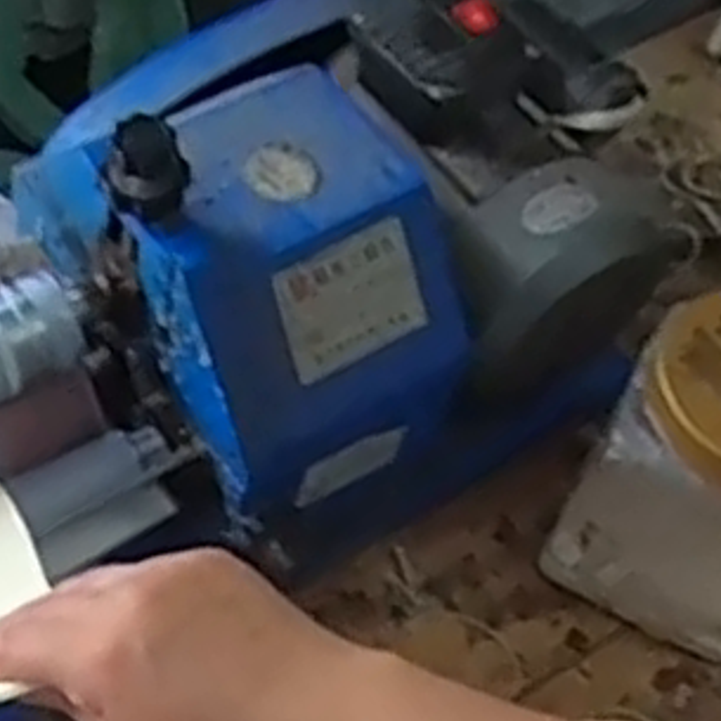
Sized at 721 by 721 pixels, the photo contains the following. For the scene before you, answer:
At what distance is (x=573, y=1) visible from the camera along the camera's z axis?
5.326ft

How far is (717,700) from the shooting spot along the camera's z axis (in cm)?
84.2

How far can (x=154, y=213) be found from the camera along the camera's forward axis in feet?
2.176

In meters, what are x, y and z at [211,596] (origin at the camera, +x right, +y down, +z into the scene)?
(-0.048, 0.076, 0.469)

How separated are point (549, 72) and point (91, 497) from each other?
341 millimetres

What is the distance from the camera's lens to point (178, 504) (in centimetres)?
75.3

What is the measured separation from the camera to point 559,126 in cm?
83.5

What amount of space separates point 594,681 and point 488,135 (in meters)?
0.308

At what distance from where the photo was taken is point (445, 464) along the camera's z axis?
87.0cm

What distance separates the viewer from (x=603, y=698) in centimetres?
83.2

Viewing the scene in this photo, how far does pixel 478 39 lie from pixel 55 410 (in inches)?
12.04

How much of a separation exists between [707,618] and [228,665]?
44.7 centimetres

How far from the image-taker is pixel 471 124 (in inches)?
32.10

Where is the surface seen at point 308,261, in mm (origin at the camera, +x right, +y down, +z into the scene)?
(-26, -47, 709)

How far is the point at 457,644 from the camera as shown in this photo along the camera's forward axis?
0.843 meters

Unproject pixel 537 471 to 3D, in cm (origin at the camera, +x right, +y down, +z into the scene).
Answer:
(10.6, 6.8, 91.5)
